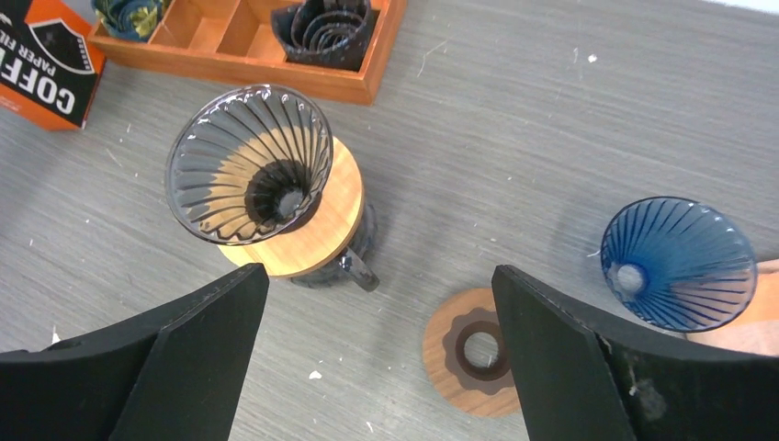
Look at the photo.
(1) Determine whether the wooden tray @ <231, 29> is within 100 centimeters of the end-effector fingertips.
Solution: yes
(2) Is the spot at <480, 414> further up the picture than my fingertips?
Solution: no
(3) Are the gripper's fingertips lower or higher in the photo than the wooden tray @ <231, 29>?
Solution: lower
